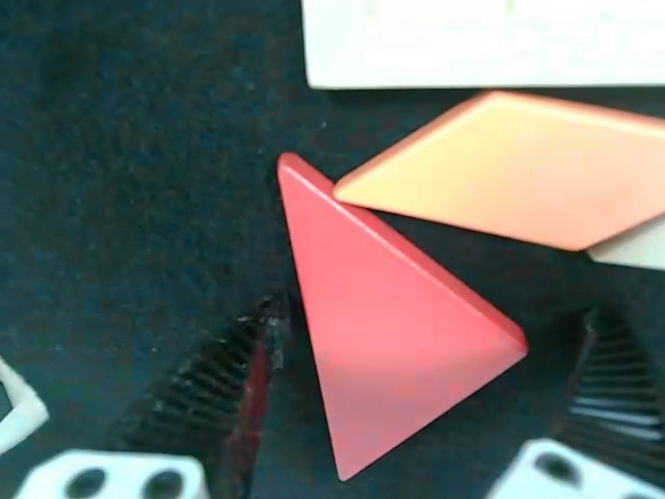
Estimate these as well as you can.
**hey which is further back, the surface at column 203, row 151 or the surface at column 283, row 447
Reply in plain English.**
Of the surface at column 203, row 151 and the surface at column 283, row 447, the more distant from the viewpoint is the surface at column 283, row 447.

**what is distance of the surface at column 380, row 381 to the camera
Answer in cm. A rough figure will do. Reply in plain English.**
From the viewpoint of this photo, the surface at column 380, row 381 is 12 cm away.

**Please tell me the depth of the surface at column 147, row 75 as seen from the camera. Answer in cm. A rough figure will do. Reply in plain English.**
The distance between the lens and the surface at column 147, row 75 is 9 cm.

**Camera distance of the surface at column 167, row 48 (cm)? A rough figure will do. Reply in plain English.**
Looking through the camera, the surface at column 167, row 48 is about 9 cm away.

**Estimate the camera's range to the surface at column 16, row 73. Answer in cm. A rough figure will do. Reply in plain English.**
The camera sees the surface at column 16, row 73 at a depth of 10 cm.

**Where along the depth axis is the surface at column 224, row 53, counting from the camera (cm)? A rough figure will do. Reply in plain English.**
Relative to the camera, the surface at column 224, row 53 sits at a depth of 9 cm.

